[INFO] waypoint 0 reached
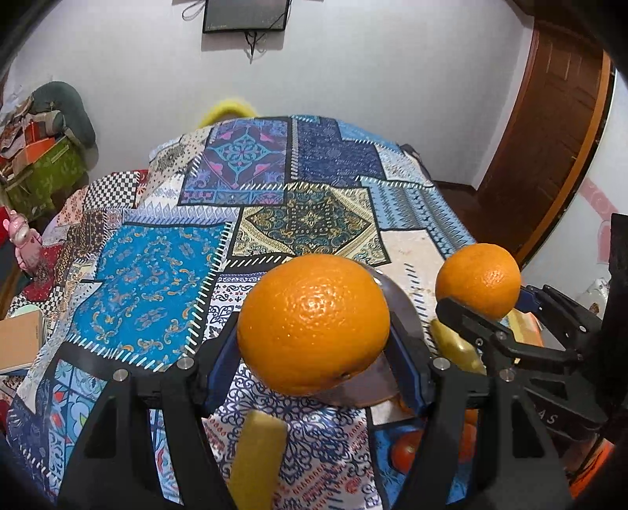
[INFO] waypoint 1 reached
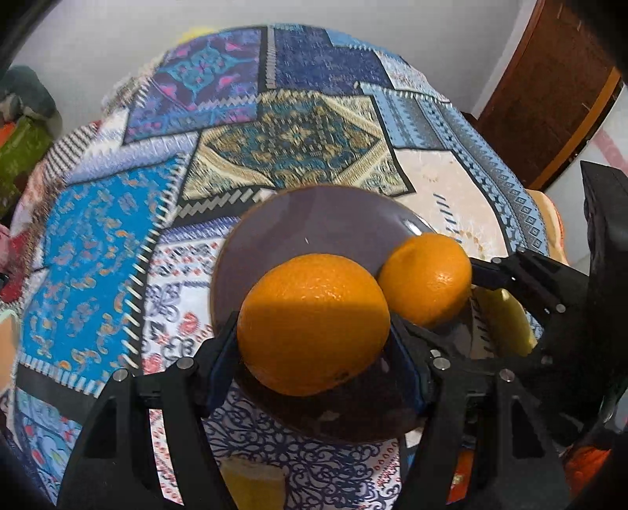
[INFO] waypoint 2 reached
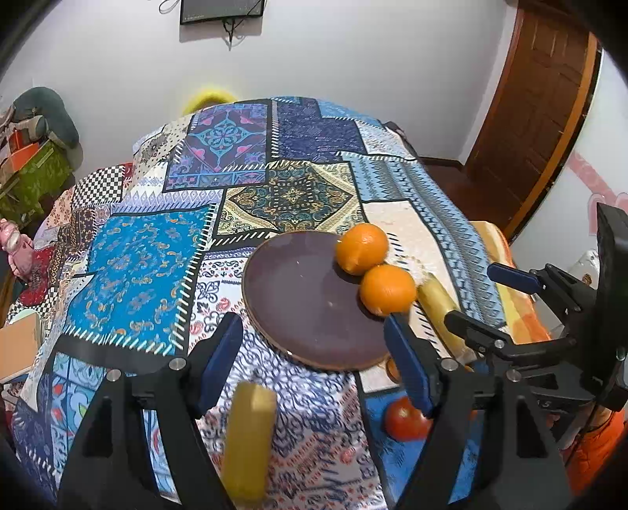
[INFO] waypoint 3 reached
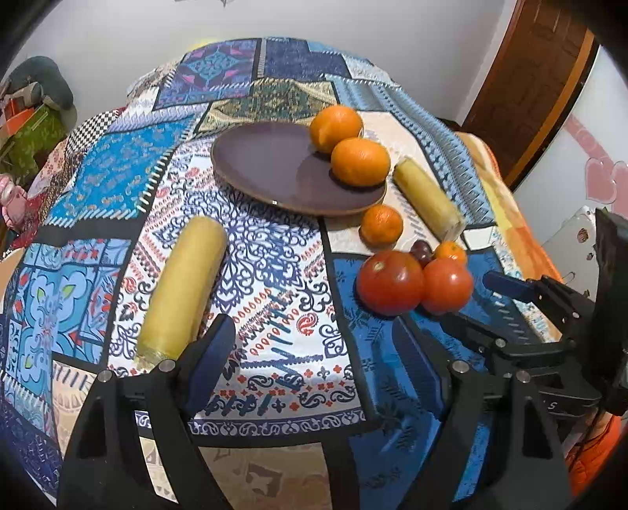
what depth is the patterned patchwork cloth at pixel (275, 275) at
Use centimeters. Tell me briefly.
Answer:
Approximately 17.3 centimeters.
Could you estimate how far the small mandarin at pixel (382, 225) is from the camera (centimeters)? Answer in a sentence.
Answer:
It's 19.5 centimeters away.
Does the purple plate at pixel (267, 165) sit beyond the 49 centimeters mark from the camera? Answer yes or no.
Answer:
No
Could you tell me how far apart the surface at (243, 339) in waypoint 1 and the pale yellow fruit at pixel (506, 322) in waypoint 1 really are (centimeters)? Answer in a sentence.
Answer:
My estimate is 20.3 centimeters.
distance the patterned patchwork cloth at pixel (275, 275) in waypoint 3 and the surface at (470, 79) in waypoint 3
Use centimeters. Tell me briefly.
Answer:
234.9 centimeters or so.
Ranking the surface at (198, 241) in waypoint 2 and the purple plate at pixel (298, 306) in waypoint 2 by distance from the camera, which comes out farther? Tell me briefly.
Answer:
Farther: the surface at (198, 241) in waypoint 2
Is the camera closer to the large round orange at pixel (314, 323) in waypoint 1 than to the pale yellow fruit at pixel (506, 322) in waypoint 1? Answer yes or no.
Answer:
Yes
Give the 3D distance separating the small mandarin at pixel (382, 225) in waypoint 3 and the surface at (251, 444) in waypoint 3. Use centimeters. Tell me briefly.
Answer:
Estimated: 18.3 centimeters.
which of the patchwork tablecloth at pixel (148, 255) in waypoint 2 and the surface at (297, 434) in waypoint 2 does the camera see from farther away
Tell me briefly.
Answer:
the patchwork tablecloth at pixel (148, 255) in waypoint 2
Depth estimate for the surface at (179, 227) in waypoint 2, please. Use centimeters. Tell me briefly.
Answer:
Estimated at 34.1 centimeters.
